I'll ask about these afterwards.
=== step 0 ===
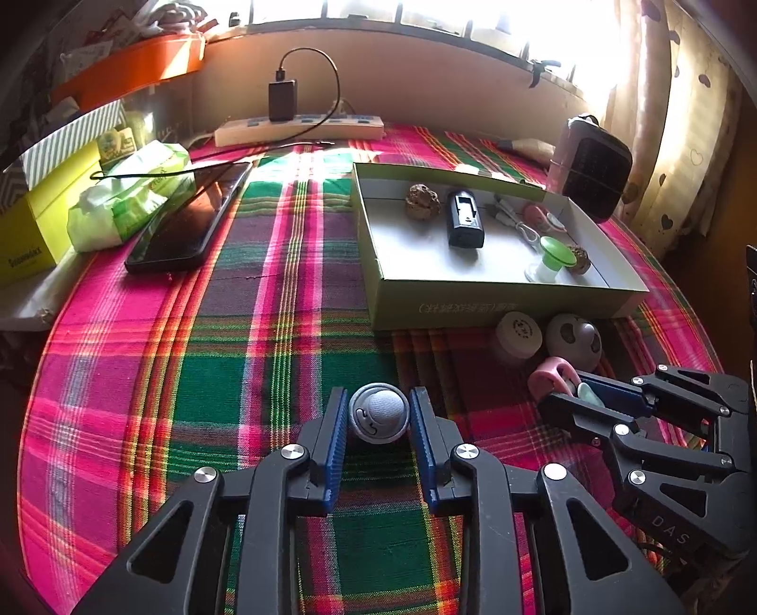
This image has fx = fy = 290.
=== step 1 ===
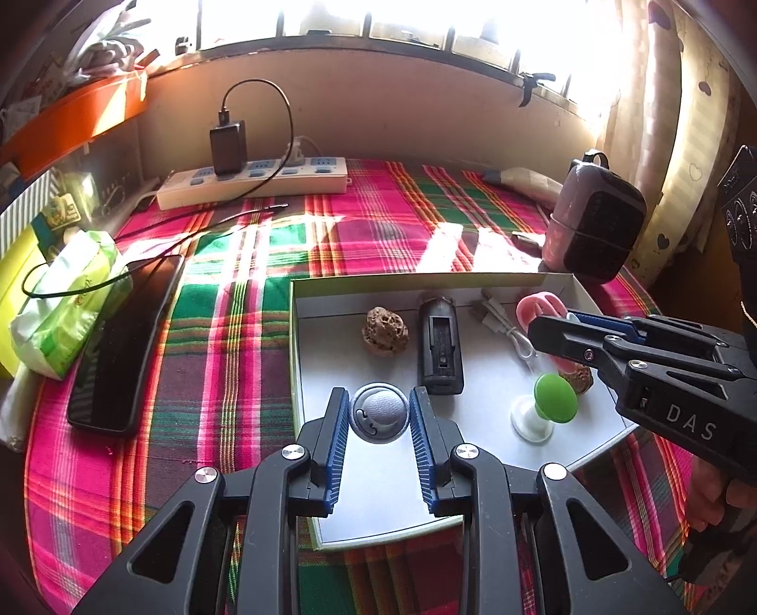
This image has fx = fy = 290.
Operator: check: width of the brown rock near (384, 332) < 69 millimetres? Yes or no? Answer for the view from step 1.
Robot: Yes.
